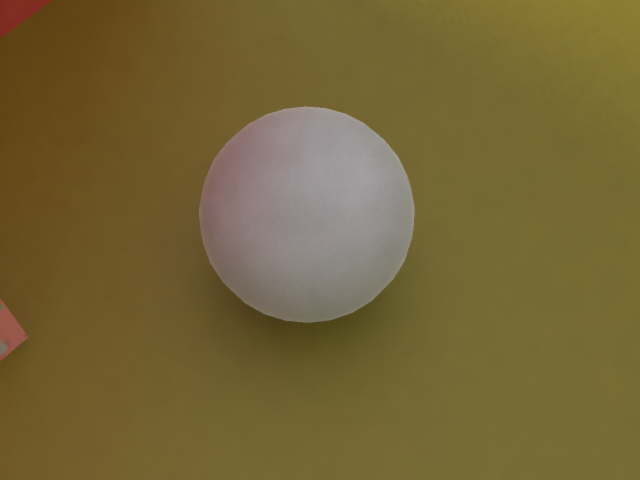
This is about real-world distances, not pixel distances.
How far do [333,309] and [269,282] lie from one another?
0.02 meters

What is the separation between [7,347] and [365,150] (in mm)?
135

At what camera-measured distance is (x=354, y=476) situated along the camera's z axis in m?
0.30

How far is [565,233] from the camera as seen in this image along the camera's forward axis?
13.32 inches

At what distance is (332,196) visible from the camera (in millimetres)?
269

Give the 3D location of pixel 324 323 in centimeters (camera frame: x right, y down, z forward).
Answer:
(0.2, 2.8, 32.2)

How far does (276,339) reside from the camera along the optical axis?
319 millimetres

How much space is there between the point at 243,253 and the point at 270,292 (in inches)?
0.57

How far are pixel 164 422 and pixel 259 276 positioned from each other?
0.07 meters

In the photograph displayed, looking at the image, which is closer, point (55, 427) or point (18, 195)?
point (55, 427)

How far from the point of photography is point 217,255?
0.937 ft

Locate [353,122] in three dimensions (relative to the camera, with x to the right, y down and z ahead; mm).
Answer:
(10, -36, 288)

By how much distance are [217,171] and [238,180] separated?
0.040ft

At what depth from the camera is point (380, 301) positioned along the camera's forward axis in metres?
0.33

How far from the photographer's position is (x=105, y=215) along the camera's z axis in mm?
340

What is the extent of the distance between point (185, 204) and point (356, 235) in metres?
0.09

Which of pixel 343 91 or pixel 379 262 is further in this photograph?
pixel 343 91

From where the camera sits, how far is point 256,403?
1.014 feet

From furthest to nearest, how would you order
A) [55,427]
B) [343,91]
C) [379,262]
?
[343,91] > [55,427] > [379,262]

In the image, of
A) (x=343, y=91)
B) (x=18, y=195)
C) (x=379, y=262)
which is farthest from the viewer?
(x=343, y=91)

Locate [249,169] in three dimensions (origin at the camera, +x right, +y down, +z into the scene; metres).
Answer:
(-0.020, -0.020, 0.275)

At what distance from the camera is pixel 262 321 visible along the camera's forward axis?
32.2cm
